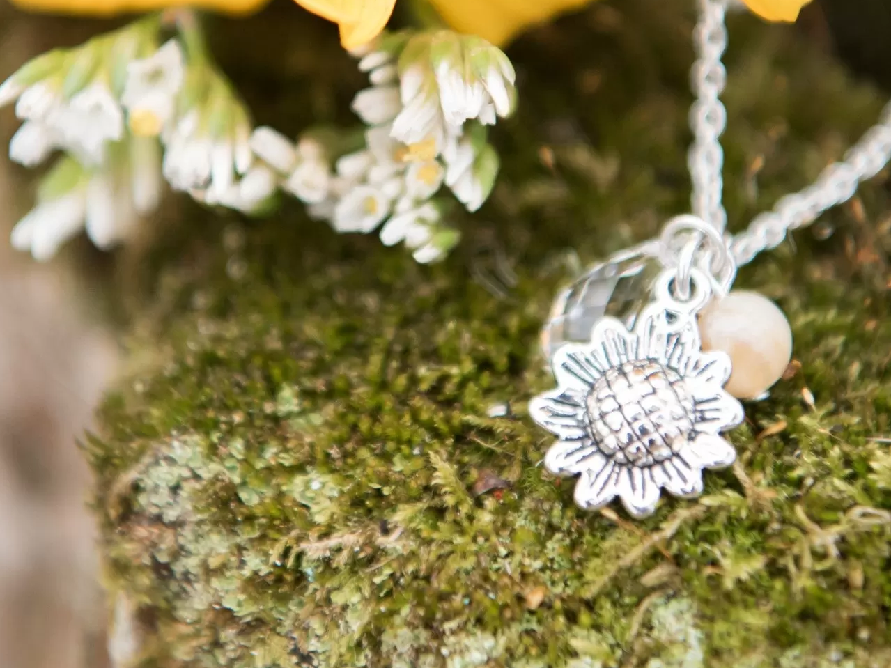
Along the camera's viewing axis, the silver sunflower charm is 17.3 centimeters out.
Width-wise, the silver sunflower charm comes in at 1.5 centimeters.
